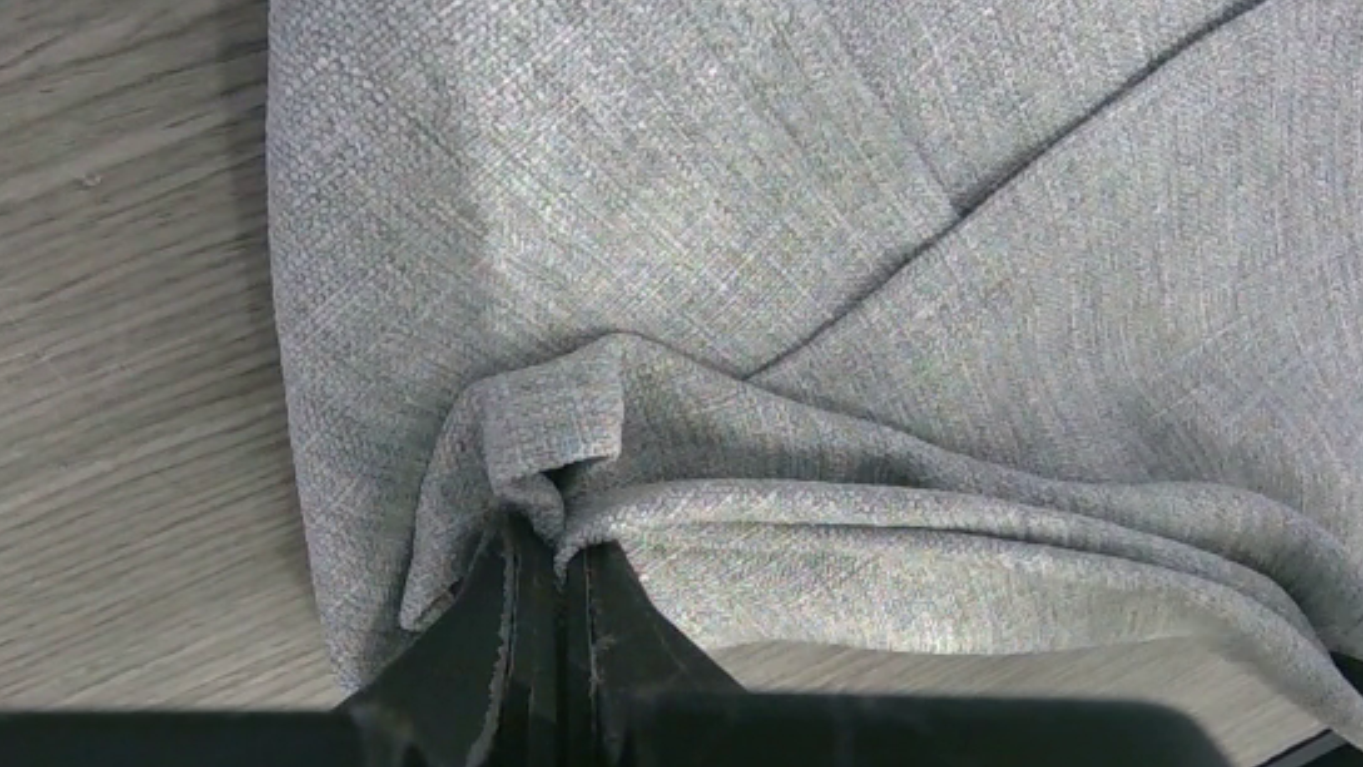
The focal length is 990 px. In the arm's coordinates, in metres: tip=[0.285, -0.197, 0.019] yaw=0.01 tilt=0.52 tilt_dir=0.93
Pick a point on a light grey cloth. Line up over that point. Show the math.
Light grey cloth: pixel (845, 214)
Going straight down, the gripper lands at: (542, 516)
Gap right in the picture ≈ 0.048 m
Gap up in the picture ≈ 0.045 m
Picture right, in the arm's axes = (cos(yaw), sin(yaw)) = (cos(0.01), sin(0.01)) = (1.000, 0.010)
Picture up, in the arm's axes = (-sin(yaw), cos(yaw)) = (-0.010, 1.000)
Move = gap right × picture right + gap up × picture up = 0.048 × (1.000, 0.010) + 0.045 × (-0.010, 1.000) = (0.048, 0.045) m
New position = tip + move = (0.285, -0.197) + (0.048, 0.045) = (0.333, -0.152) m
Distance to move = √(0.048² + 0.045²) = 0.066 m
Lined up before moving (within 0.02 m)? 0.066 ≥ 0.02, so no
